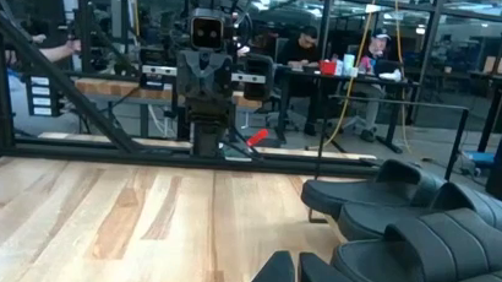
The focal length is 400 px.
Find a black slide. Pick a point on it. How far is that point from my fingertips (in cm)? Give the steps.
Where the fingertips would meet: at (304, 267), depth: about 10.9 cm
Black slide: at (405, 185), depth: about 53.6 cm
Ahead = object depth - fingertip depth = 53.6 - 10.9 = 42.7 cm
Right of the fingertips: about 17.7 cm
Down from the fingertips: about -3.6 cm
Distance = sqrt(ahead^2 + right^2 + down^2) = sqrt(42.7^2 + 17.7^2 + (-3.6)^2) = 46.4 cm
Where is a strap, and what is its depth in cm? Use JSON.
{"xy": [459, 250], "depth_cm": 30.5}
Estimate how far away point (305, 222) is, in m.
0.58
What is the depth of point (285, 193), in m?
0.68
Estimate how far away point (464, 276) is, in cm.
29.1
